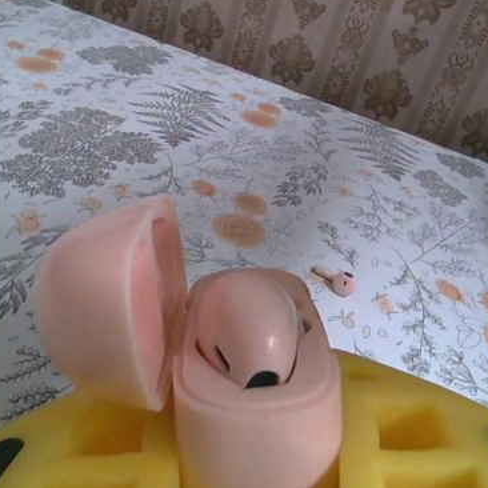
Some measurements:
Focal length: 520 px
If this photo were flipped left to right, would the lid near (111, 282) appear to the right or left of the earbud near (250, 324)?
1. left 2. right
2

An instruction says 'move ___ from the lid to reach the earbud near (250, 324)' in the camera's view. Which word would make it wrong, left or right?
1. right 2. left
2

